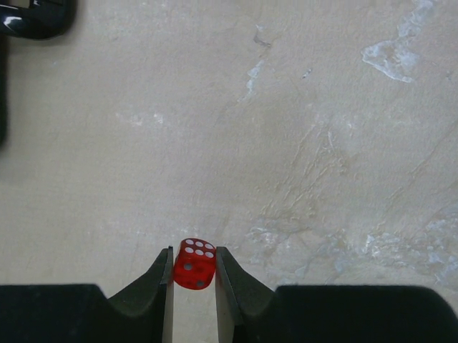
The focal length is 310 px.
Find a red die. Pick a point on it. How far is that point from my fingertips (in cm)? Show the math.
Where the fingertips would meet: pixel (196, 252), depth: about 14.6 cm
Red die: pixel (196, 259), depth: about 13.1 cm
Forward = object depth - fingertip depth = 13.1 - 14.6 = -1.5 cm
Right of the fingertips: about 0.0 cm
Down from the fingertips: about -0.1 cm
Distance = sqrt(forward^2 + right^2 + down^2) = sqrt((-1.5)^2 + 0.0^2 + (-0.1)^2) = 1.5 cm
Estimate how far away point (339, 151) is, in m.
0.198
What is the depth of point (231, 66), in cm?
20.5
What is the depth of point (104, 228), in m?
0.249
